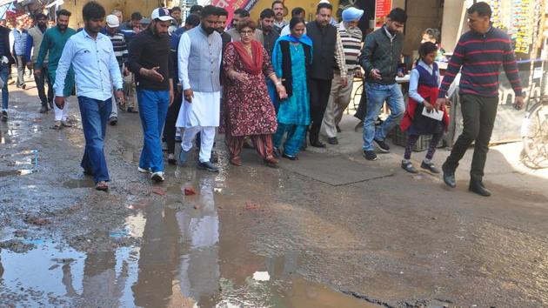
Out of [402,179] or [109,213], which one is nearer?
[109,213]

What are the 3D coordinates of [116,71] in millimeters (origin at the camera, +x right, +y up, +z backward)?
(-1621, 844, -6035)

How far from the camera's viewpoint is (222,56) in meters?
6.92

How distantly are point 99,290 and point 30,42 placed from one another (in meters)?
9.85

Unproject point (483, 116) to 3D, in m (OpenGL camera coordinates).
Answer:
(2.15, 0.39, -6.05)

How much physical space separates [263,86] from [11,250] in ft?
11.8

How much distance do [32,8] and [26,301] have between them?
20.4 metres

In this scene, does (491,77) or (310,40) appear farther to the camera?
(310,40)

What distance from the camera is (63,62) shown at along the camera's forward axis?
577 centimetres

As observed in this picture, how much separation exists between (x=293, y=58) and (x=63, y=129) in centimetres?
429

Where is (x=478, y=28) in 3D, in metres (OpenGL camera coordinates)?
(2.05, 1.26, -5.88)

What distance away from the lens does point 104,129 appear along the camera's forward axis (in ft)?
20.3

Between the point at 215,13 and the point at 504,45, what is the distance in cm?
304

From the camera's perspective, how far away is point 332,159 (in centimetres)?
771

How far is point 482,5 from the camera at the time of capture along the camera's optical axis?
5.80m

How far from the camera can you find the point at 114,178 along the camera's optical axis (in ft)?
21.1

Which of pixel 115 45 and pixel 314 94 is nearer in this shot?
pixel 314 94

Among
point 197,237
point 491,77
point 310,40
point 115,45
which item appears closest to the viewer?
point 197,237

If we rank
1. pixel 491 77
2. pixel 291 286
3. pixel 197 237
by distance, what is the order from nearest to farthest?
pixel 291 286 < pixel 197 237 < pixel 491 77

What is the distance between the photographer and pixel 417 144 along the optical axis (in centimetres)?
794

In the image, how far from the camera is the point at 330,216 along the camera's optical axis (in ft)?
17.7

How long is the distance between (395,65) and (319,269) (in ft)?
13.2

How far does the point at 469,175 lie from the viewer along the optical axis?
698cm
